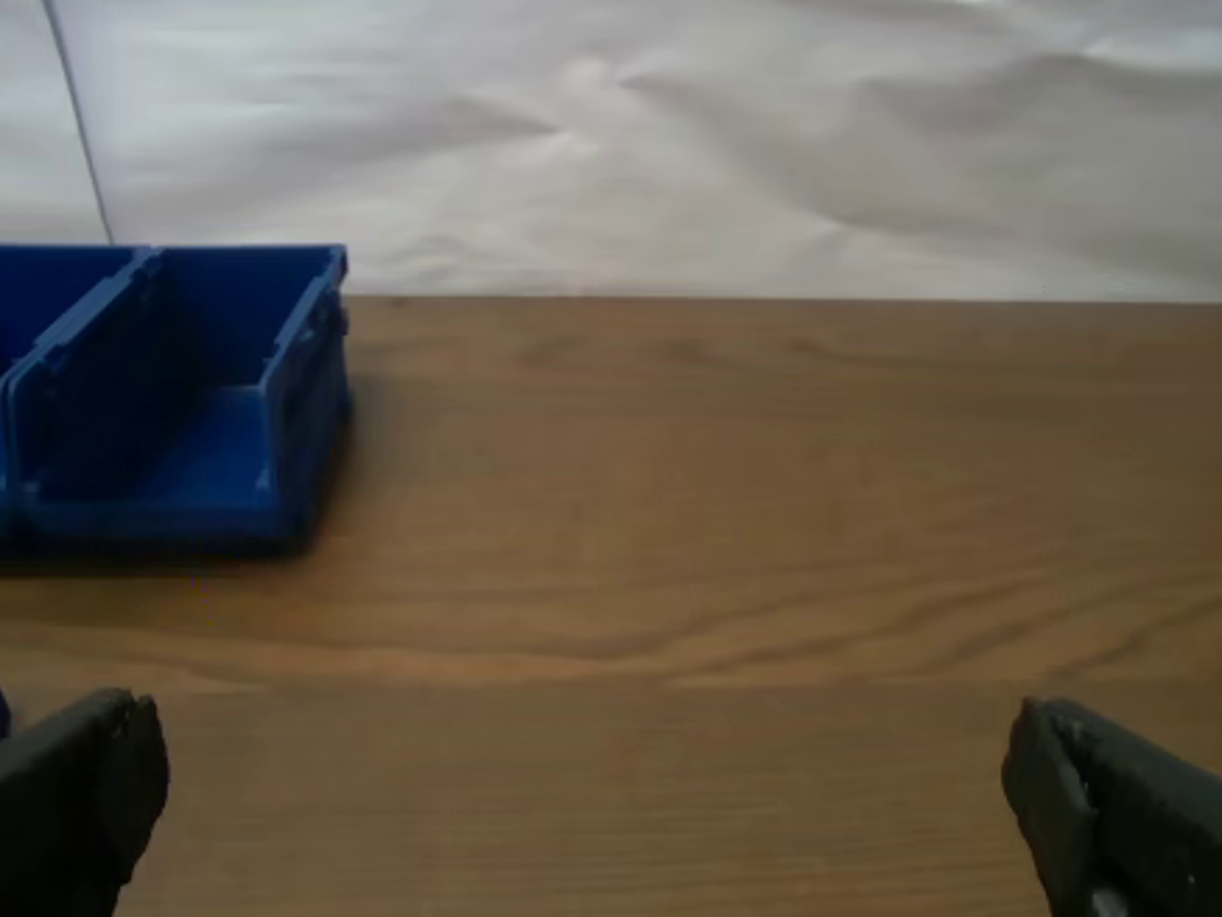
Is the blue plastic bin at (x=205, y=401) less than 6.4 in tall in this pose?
Yes

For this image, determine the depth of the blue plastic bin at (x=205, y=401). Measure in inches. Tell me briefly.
I'd say 18.8 in.

